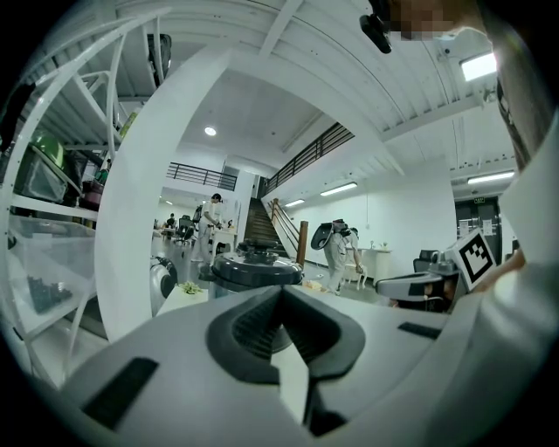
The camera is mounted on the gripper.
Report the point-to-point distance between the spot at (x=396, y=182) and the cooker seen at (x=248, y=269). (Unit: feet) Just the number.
11.8
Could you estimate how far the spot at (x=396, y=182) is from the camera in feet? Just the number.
7.8
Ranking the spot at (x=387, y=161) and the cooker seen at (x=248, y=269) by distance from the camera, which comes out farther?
spot at (x=387, y=161)
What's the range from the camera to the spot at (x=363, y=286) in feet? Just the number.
7.0
